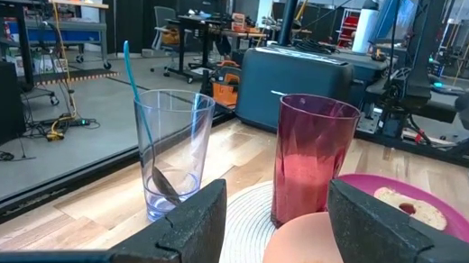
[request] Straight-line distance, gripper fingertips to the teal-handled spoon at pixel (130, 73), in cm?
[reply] 24.6 centimeters
